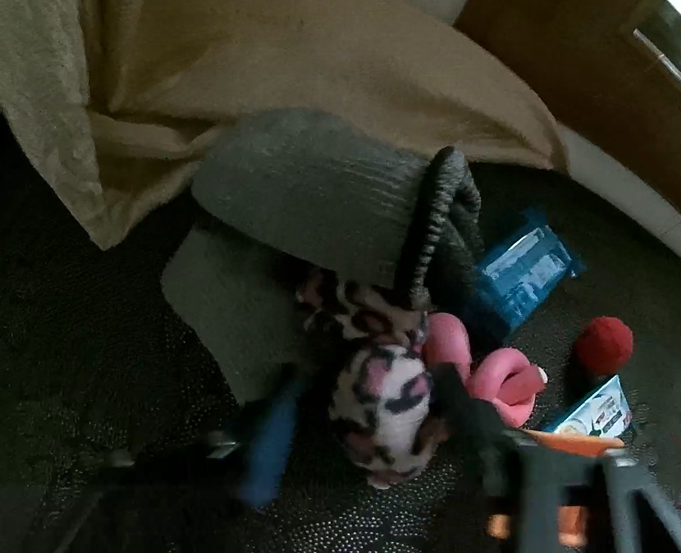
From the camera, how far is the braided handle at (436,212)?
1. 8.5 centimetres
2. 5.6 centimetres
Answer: 1
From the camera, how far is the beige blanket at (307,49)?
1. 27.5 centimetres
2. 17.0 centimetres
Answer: 2
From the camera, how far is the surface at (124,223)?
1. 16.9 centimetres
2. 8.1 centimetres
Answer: 1
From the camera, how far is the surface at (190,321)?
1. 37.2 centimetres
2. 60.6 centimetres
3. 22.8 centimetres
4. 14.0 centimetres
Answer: 4
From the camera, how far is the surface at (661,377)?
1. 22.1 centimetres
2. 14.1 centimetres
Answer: 1
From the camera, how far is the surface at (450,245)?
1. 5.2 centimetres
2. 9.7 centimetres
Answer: 2
